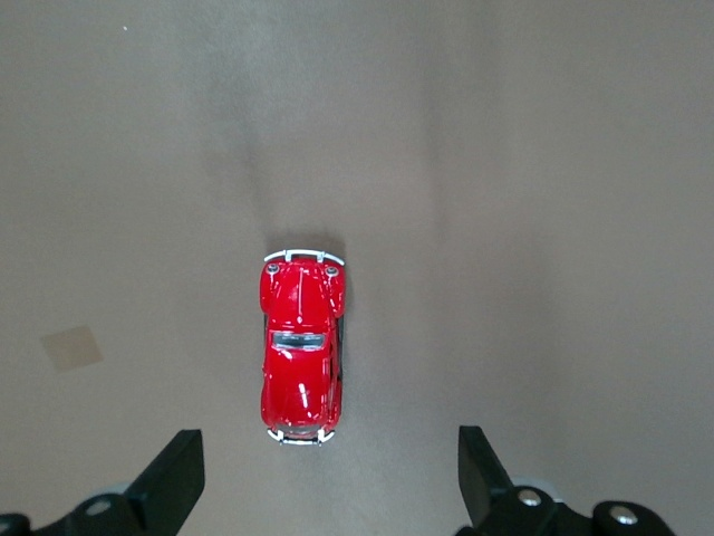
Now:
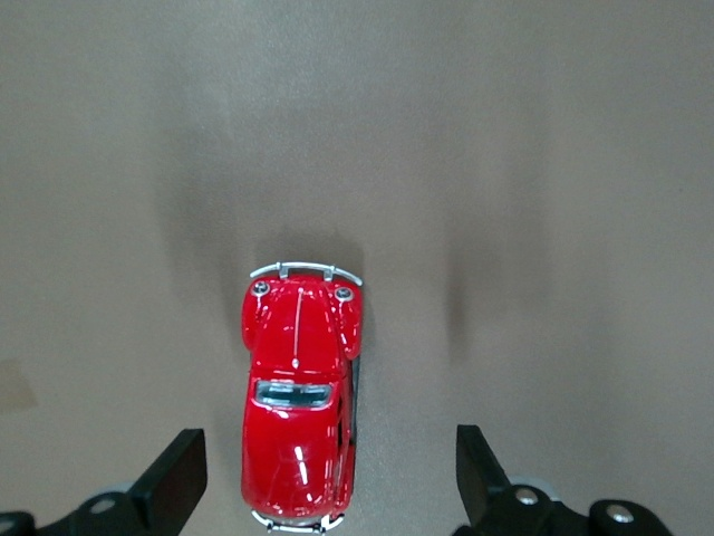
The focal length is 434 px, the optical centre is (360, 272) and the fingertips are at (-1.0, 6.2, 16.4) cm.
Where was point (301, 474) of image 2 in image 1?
[303, 398]
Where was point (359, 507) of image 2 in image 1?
[345, 428]
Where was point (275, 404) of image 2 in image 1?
[285, 348]
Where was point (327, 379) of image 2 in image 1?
[321, 330]
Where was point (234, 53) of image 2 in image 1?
[248, 98]
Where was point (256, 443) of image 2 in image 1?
[272, 375]
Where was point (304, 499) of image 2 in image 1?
[305, 416]
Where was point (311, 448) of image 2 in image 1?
[312, 377]
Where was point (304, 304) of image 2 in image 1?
[304, 279]
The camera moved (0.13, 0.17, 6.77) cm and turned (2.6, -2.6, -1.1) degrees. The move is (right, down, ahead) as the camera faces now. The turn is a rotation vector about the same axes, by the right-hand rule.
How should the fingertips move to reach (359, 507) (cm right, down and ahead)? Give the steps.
Match in image 1: (345, 428)
Lens distortion: small
With the camera's turn undone = (345, 428) rotated by (-2.6, 2.6, 1.1) degrees = (361, 450)
Shift in y = 450 − 507 = -57 px
Pixels from centre = 450 − 272 = 178 px
Depth = (focal length × move down − pixels from centre × move ahead) ÷ shift = (434 × 0.17 − 178 × 6.77) ÷ (-57) = (73.78 − 1205.06) ÷ (-57) = -1131.28 ÷ (-57) = 19.8 cm
Right of the camera = (x − centre x) × depth ÷ focal length = (359 − 360) × 19.8 ÷ 434 = 0.0 cm
Down from the camera = (y − centre y) × depth ÷ focal length = (507 − 272) × 19.8 ÷ 434 = 10.7 cm
Offset = (right, down, depth) − fingertips = (0.0, 10.7, 19.8) − (-1.0, 6.2, 16.4) = (1.0, 4.5, 3.4) cm
If I closed now, would that point be between the fingertips? no
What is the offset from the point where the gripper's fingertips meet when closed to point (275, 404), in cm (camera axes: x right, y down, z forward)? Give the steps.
Match in image 1: (285, 348)
Lens distortion: small
With the camera's turn undone = (285, 348) rotated by (-2.6, 2.6, 1.1) degrees = (303, 367)
Shift in y = 367 − 404 = -37 px
Pixels from centre = 367 − 272 = 95 px
Depth = (focal length × move down − pixels from centre × move ahead) ÷ shift = (434 × 0.17 − 95 × 6.77) ÷ (-37) = (73.78 − 643.15) ÷ (-37) = -569.37 ÷ (-37) = 15.4 cm
Right of the camera = (x − centre x) × depth ÷ focal length = (275 − 360) × 15.4 ÷ 434 = -3.0 cm
Down from the camera = (y − centre y) × depth ÷ focal length = (404 − 272) × 15.4 ÷ 434 = 4.7 cm
Offset = (right, down, depth) − fingertips = (-3.0, 4.7, 15.4) − (-1.0, 6.2, 16.4) = (-2.0, -1.5, -1.0) cm
If I closed now, would that point be between the fingertips? maybe
